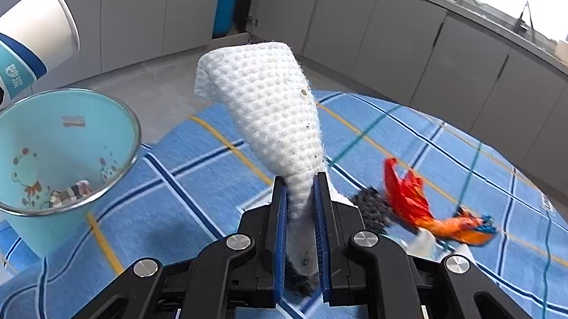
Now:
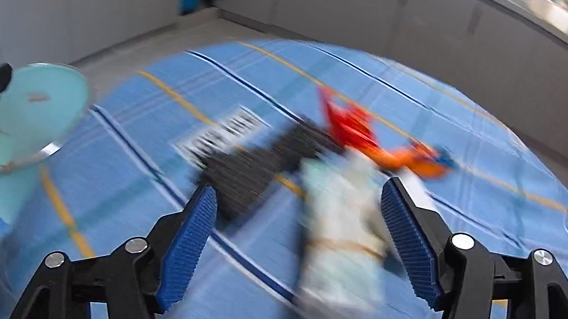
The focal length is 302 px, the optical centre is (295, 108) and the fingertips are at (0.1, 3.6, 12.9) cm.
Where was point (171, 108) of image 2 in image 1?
[230, 163]
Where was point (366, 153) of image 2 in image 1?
[422, 222]
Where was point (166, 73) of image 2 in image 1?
[222, 123]
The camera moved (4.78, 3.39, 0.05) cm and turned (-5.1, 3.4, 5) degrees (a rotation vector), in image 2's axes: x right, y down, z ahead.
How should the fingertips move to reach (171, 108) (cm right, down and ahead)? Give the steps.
Match in image 1: (230, 163)
Lens distortion: too large to triangulate
Depth: about 28.2 cm
Right of the camera: about -12.3 cm
Down from the camera: about 0.0 cm
From the fingertips = (right, down, depth) - fingertips = (-12.3, 0.0, 28.2) - (0.1, 3.6, 12.9) = (-12.4, -3.6, 15.3) cm
Would closing now pinch that exact spot? no
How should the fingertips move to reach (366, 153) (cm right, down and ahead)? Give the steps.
Match in image 1: (422, 222)
Lens distortion: too large to triangulate
Depth: about 27.8 cm
Right of the camera: about 6.7 cm
Down from the camera: about 4.3 cm
From the fingertips = (right, down, depth) - fingertips = (6.7, 4.3, 27.8) - (0.1, 3.6, 12.9) = (6.6, 0.7, 14.9) cm
Would closing now pinch that exact spot? no
